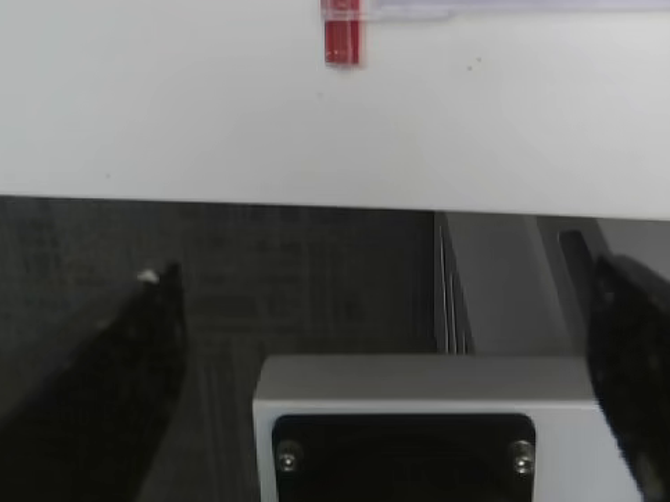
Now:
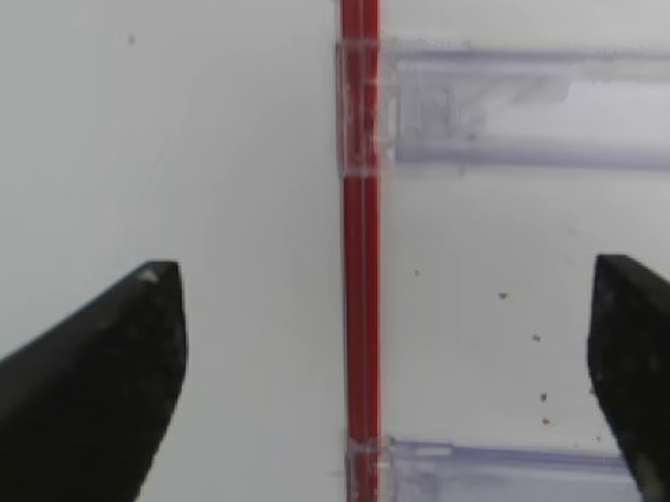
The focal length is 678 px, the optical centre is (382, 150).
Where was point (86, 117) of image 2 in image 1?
out of view
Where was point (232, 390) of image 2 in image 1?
out of view
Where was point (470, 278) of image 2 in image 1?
out of view
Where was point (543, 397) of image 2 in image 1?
out of view
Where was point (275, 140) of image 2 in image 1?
out of view
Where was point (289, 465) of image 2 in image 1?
out of view
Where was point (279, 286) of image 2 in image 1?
out of view
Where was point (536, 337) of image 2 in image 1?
out of view
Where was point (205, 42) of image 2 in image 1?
out of view
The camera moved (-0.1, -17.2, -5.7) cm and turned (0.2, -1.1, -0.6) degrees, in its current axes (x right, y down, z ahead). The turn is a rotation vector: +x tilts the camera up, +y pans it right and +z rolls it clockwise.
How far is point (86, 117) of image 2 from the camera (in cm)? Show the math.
In image 1: out of view, so can't triangulate
Depth: about 20.8 cm
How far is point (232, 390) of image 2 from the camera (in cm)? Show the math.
In image 1: out of view, so can't triangulate
Depth: about 24.1 cm
